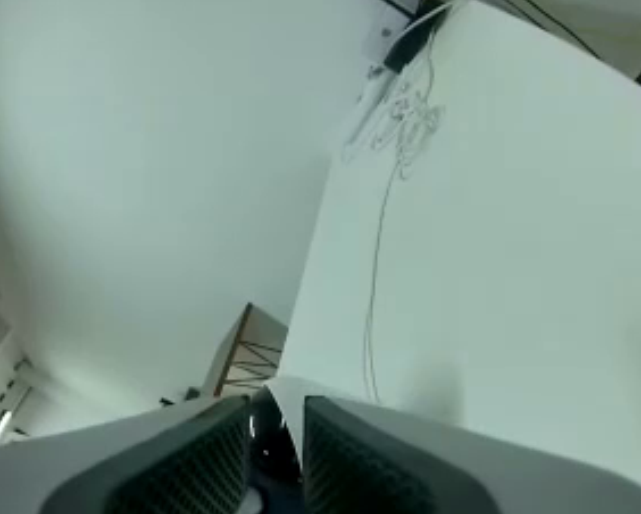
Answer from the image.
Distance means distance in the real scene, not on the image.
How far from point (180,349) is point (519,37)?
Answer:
Approx. 238cm
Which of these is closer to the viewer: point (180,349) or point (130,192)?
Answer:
Point (130,192)
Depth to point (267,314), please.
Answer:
Approx. 179cm
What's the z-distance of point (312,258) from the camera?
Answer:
Approx. 76cm
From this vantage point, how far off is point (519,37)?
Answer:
Approx. 30cm
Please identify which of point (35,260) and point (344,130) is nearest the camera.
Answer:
Point (344,130)
